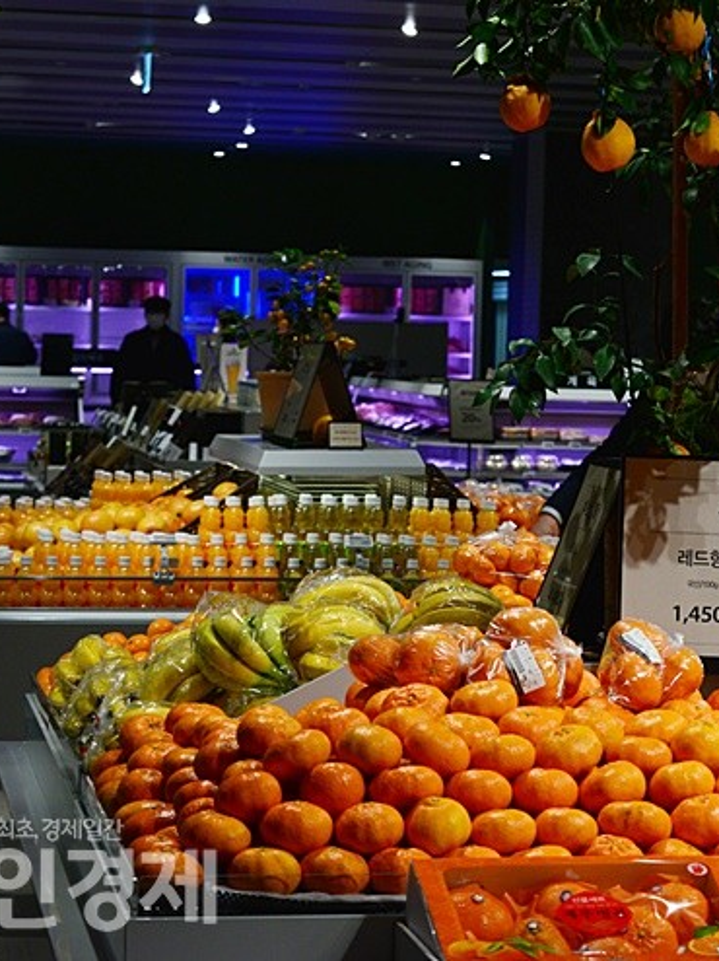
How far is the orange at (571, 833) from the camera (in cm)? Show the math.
Endpoints: (536, 831), (599, 831)
True size ≈ 8.3 cm
Size in the image = 599 - 536 = 63 px
Focal length ≈ 2040 px
Depth = focal length · true size / size in the image = 2040 · 8.3 / 63 = 268.8 cm
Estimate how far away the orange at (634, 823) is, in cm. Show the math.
Endpoints: (603, 807), (670, 837)
True size ≈ 9.8 cm
Size in the image = √((670 - 603)² + (837 - 807)²) = 73 px
Depth = focal length · true size / size in the image = 2040 · 9.8 / 73 = 273.9 cm
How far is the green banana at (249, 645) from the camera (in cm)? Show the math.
Endpoints: (221, 612), (268, 678)
True size ≈ 14.4 cm
Size in the image = √((268 - 221)² + (678 - 612)²) = 81 px
Depth = focal length · true size / size in the image = 2040 · 14.4 / 81 = 362.7 cm
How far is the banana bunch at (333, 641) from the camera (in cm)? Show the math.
Endpoints: (289, 659), (377, 620)
True size ≈ 17.1 cm
Size in the image = √((377 - 289)² + (659 - 620)²) = 96 px
Depth = focal length · true size / size in the image = 2040 · 17.1 / 96 = 363.4 cm
